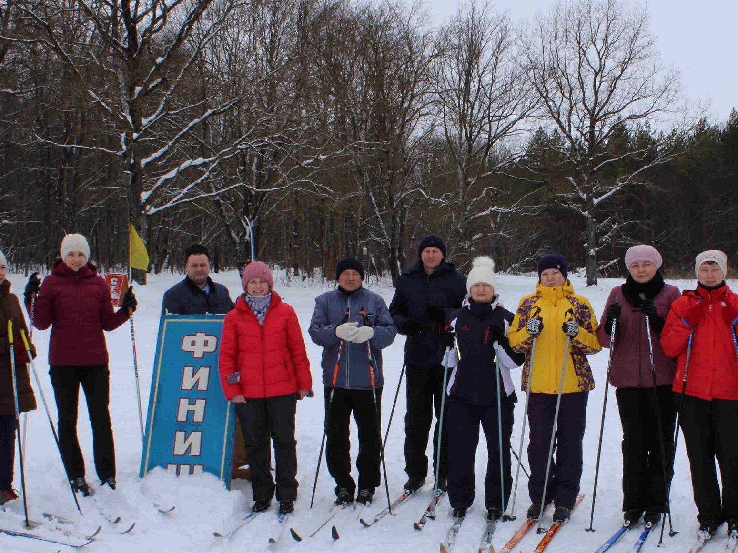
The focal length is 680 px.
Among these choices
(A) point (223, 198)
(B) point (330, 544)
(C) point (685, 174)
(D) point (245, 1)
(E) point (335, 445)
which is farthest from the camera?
(C) point (685, 174)

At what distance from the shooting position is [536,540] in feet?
13.6

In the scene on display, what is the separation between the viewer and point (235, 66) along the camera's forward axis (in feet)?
75.2

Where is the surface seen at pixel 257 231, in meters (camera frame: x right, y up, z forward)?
(-4.07, 1.65, 26.08)

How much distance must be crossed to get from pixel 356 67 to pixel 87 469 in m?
20.5

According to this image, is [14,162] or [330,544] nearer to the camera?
[330,544]

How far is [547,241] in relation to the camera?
45.4 meters

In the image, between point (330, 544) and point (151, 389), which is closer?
point (330, 544)

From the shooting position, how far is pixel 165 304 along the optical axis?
5846 mm

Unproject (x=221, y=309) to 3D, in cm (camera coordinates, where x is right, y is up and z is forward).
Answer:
(-124, -29, 594)

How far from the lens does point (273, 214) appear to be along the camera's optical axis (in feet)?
89.0

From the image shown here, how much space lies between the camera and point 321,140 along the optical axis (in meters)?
21.2

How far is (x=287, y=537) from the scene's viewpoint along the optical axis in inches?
174

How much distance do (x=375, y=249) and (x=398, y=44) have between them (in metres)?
7.95

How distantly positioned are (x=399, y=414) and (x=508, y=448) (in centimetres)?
347

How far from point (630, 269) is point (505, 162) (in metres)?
24.1

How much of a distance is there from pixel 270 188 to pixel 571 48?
1372 centimetres

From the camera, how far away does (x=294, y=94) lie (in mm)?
21586

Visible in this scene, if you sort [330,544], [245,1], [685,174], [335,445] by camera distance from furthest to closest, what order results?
[685,174] > [245,1] > [335,445] > [330,544]

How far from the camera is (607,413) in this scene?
8.07 metres

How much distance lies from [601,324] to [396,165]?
20167 millimetres

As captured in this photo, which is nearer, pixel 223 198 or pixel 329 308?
pixel 329 308

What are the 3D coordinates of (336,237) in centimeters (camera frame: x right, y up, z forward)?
(-135, 164, 2972)
